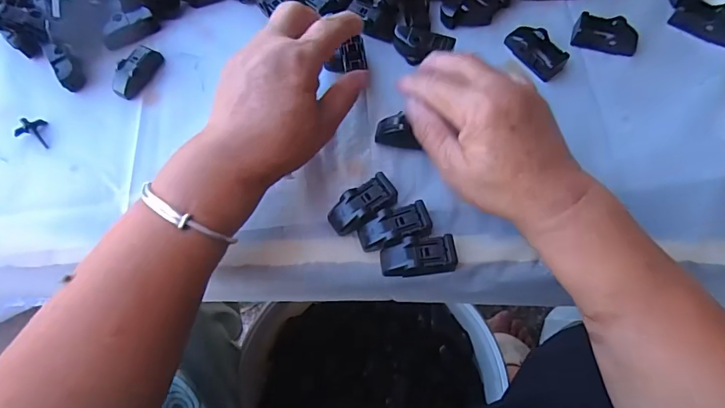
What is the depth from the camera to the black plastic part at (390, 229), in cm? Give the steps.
Edge pixels: (358, 237), (429, 216)
Actual size across the view ≈ 5.1 cm
Size in the image = √((429 - 358)² + (237 - 216)²) = 74 px
Focal length ≈ 440 px
Distance from the camera = focal length · actual size / size in the image = 440 · 5.1 / 74 = 30.3 cm
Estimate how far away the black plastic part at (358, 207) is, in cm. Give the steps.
Edge pixels: (330, 224), (392, 183)
Actual size across the view ≈ 5.2 cm
Size in the image = √((392 - 330)² + (224 - 183)²) = 74 px
Distance from the camera = focal length · actual size / size in the image = 440 · 5.2 / 74 = 30.9 cm
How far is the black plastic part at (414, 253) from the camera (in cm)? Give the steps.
Edge pixels: (380, 260), (456, 253)
Actual size across the view ≈ 5.2 cm
Size in the image = √((456 - 380)² + (260 - 253)²) = 76 px
Distance from the camera = focal length · actual size / size in the image = 440 · 5.2 / 76 = 30.1 cm
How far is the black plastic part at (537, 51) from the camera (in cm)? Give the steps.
Edge pixels: (516, 28), (558, 72)
Actual size across the view ≈ 4.9 cm
Size in the image = √((558 - 516)² + (72 - 28)²) = 61 px
Distance from the camera = focal length · actual size / size in the image = 440 · 4.9 / 61 = 35.3 cm
